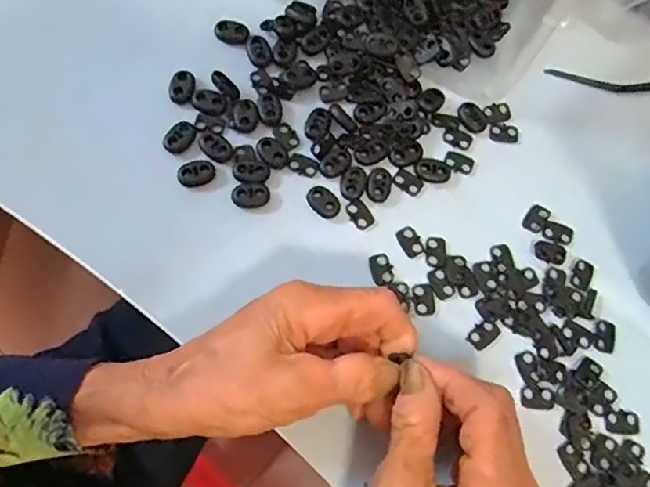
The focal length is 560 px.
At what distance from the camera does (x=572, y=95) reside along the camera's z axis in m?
0.374

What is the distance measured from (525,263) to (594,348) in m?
0.060

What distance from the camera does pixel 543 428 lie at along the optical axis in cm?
30.7

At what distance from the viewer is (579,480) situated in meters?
0.297

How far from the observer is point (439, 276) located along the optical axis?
13.01 inches

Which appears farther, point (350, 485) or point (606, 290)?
point (606, 290)

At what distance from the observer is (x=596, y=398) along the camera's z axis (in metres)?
0.312

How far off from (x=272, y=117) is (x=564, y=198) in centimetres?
18.8

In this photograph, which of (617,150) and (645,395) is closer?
(645,395)

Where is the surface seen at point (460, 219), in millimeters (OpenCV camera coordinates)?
(82, -14, 342)

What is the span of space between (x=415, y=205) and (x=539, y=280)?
85 mm

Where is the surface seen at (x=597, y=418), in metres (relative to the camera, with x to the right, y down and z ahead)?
(0.148, 0.095, 0.308)

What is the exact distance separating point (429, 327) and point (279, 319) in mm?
105

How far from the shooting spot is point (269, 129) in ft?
1.145

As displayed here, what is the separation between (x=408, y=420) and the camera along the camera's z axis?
24.5 centimetres

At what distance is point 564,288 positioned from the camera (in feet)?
1.088

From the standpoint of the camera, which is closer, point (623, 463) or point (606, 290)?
point (623, 463)

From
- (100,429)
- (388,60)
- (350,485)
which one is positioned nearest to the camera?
(100,429)

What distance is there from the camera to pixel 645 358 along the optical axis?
32.0 centimetres

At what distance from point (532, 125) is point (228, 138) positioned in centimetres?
19.5

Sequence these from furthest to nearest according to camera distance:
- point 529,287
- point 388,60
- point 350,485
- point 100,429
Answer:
point 388,60 → point 529,287 → point 350,485 → point 100,429

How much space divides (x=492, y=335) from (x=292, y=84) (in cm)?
19.6

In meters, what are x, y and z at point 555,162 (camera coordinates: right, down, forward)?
(0.147, -0.052, 0.359)
